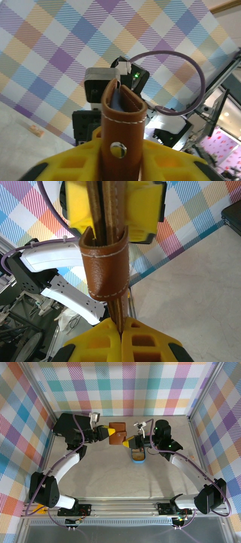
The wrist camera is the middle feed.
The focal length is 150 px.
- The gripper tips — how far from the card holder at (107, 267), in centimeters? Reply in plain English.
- Straight-line range from the fingertips to the card holder at (107, 267): 5.2 cm.
